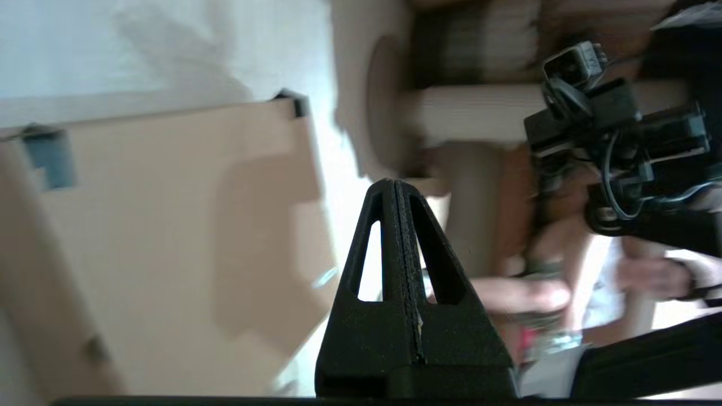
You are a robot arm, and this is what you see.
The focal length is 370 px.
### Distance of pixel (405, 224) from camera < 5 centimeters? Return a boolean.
False

